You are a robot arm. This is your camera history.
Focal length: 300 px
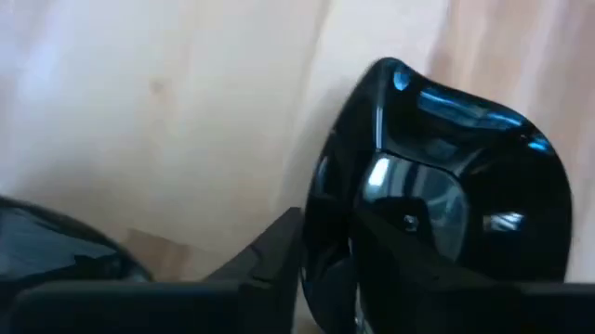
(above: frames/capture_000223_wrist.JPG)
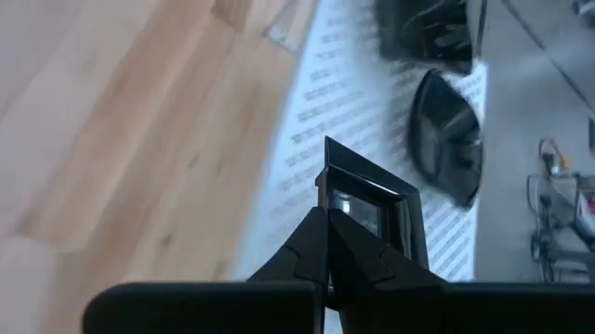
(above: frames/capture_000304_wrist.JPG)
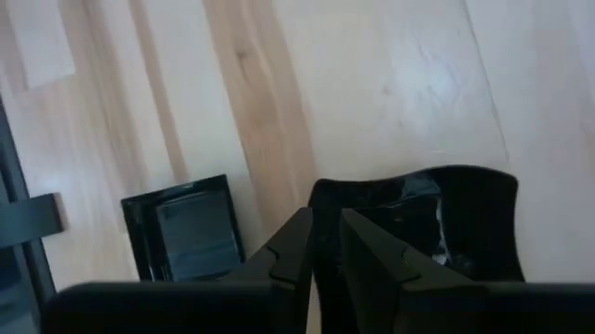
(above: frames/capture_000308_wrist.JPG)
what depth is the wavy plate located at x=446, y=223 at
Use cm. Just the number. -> 13.0
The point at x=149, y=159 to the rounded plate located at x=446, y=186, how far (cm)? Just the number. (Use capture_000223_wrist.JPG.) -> 10.1
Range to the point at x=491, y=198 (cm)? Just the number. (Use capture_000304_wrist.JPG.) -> 219.9
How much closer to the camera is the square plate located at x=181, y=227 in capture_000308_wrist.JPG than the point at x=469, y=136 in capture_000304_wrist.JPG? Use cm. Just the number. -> 7.8
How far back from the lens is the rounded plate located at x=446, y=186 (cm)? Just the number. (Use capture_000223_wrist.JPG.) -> 9.4
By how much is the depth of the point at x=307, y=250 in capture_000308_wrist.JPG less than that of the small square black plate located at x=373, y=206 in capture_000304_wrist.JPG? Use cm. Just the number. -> 5.8
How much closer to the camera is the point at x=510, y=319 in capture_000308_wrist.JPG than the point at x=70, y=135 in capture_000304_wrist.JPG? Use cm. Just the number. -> 20.3
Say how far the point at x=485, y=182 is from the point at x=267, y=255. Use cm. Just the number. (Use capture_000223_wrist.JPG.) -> 7.1
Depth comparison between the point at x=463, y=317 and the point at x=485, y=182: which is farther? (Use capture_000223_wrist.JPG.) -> point at x=485, y=182
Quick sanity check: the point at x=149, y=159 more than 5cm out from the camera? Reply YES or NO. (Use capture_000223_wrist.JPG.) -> YES
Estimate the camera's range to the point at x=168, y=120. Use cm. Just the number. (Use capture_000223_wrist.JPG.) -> 10.8
